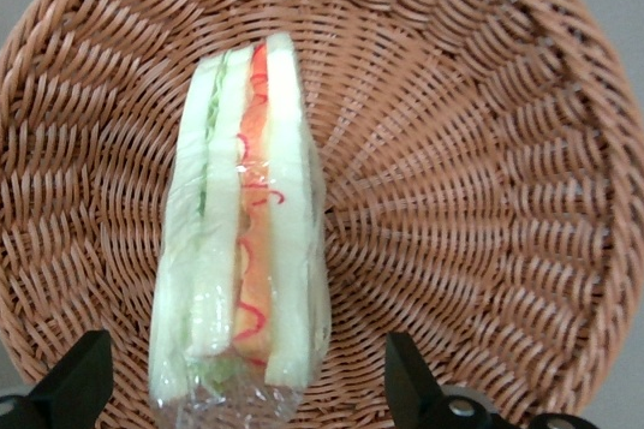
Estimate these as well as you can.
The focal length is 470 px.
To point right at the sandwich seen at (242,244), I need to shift 0.002 m left and 0.037 m up.
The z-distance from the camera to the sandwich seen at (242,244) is 0.150 m.
